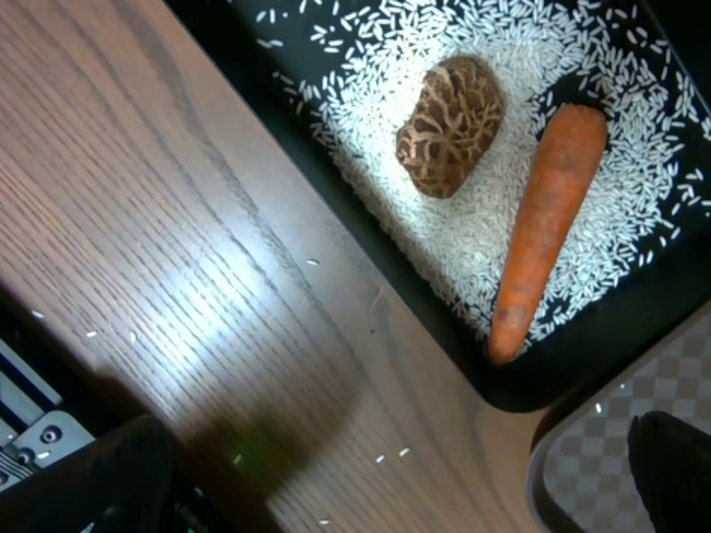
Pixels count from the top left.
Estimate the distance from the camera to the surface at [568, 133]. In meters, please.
Approx. 0.213 meters

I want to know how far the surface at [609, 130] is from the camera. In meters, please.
Approx. 0.235 meters

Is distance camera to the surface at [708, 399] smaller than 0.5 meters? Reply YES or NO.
YES

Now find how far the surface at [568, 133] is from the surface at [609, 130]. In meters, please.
Approx. 0.040 meters

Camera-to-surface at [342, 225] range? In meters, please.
Approx. 0.247 meters

